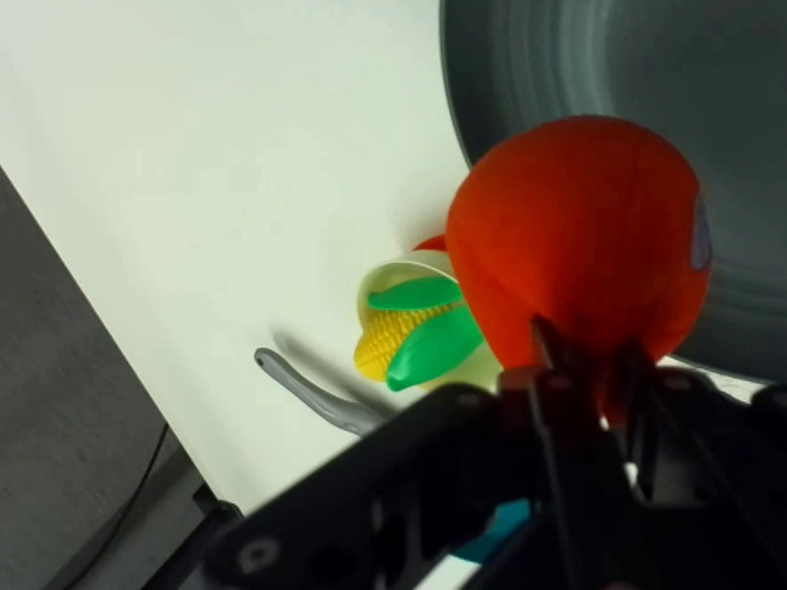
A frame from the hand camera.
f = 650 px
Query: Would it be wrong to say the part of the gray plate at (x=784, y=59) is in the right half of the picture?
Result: No
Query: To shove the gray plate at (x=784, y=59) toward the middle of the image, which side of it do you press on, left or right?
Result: Right
